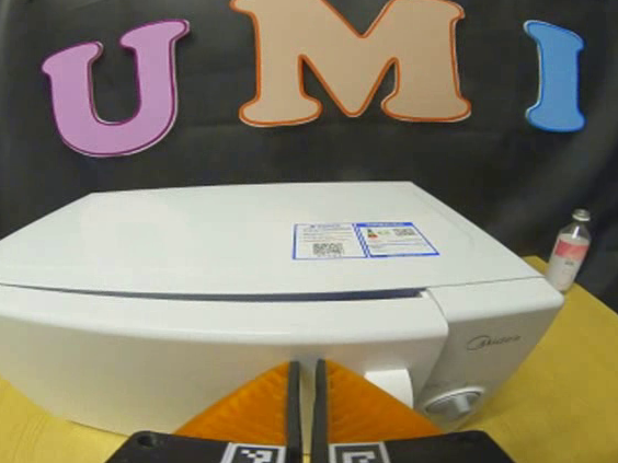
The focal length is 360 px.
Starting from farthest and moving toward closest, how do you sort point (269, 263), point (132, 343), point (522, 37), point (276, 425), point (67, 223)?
point (522, 37), point (67, 223), point (269, 263), point (132, 343), point (276, 425)

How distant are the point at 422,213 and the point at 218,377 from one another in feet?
0.672

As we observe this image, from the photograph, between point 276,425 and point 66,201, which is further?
point 66,201

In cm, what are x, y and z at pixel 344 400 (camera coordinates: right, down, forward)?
(1.3, 6.7, 10.9)

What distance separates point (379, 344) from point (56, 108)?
0.679 metres

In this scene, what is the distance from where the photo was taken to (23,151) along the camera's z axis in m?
0.504

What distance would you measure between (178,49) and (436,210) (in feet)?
1.564

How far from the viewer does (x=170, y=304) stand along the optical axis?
0.488 feet

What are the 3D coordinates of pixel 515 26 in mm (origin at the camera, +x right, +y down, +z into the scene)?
(338, -383, 404)

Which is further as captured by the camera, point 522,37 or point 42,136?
point 42,136

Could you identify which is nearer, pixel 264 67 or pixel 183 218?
pixel 183 218

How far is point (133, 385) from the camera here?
158 millimetres

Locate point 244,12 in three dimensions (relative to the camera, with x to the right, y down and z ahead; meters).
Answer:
(-0.099, -0.389, 0.440)

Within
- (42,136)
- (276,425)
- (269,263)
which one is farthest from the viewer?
(42,136)

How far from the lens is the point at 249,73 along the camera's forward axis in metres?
0.481

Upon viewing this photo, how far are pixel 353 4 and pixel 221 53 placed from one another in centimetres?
22.8

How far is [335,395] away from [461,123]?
509mm

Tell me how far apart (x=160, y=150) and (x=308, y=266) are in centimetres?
44.7

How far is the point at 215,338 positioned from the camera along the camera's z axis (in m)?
0.134

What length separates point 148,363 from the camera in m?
0.145

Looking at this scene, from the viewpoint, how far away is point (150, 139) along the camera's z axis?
1.681ft

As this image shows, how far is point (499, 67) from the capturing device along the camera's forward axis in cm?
43.6

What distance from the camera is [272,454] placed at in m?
0.071
